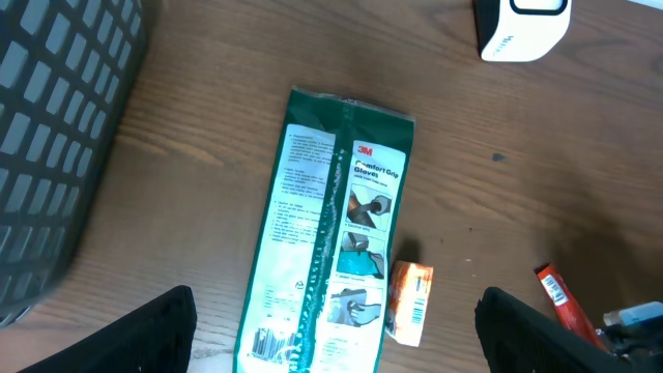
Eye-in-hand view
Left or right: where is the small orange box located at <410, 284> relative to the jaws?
Right.
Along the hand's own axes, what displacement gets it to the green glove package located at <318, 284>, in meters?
0.014 meters to the left, 0.147 meters down, 0.171 meters forward.
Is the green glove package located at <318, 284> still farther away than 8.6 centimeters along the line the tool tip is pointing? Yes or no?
Yes.
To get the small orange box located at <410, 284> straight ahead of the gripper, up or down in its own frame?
Down.
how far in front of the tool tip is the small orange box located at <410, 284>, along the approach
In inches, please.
~6.9 inches.
